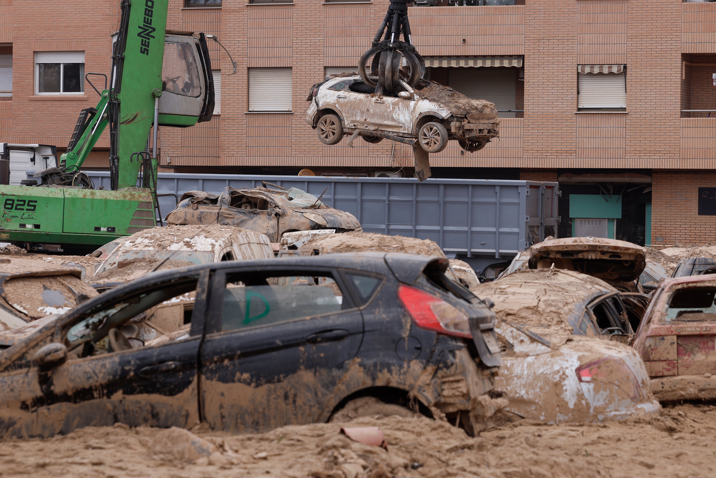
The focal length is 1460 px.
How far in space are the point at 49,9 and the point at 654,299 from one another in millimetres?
45003

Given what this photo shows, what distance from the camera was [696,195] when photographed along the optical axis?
49375 mm

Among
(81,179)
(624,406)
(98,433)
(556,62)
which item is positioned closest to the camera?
(98,433)

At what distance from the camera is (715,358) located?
12.1m

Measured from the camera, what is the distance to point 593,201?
51.3 meters

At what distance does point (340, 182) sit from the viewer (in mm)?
39687

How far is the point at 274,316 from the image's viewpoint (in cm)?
887

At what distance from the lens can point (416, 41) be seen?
50.4 meters

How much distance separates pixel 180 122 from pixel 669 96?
2356cm

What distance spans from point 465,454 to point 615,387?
248cm

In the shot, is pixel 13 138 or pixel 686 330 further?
pixel 13 138

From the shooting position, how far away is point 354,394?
28.3 ft

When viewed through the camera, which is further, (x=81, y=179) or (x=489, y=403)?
(x=81, y=179)

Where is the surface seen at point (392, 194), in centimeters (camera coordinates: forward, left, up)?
(3944, -93, 119)

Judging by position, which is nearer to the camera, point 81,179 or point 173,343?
point 173,343

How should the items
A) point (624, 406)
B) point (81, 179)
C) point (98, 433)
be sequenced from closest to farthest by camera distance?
point (98, 433) → point (624, 406) → point (81, 179)

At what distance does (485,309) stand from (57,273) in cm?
734

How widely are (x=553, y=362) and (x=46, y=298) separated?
605 centimetres

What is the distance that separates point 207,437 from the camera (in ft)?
27.1

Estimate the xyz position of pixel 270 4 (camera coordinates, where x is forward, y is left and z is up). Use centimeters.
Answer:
(5247, 316, 844)

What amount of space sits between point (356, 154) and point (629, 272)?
31158 mm

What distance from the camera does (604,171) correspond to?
50.8m

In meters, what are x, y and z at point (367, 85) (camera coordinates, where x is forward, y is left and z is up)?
(28.95, -0.19, 3.04)
